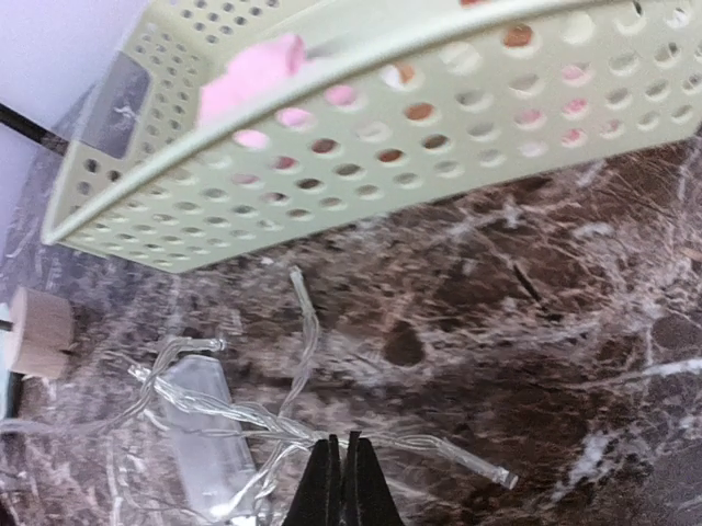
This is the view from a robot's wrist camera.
Locate the pale green perforated basket and estimate the distance from the camera (centimeters).
=> (x=362, y=141), 10.5 cm
How far away does the point at (x=287, y=133) sit from the point where this was shot? Tell me briefly.
=> About 9.8 cm.
